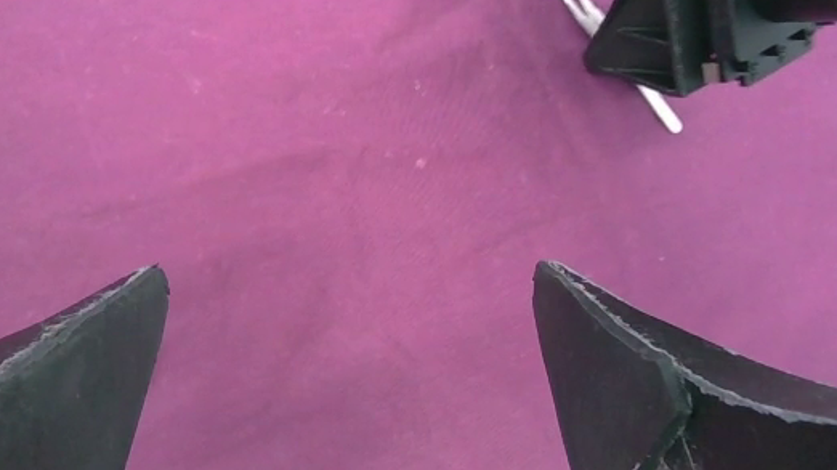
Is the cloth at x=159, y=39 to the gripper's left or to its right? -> Hmm, left.
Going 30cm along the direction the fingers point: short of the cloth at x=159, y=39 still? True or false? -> false
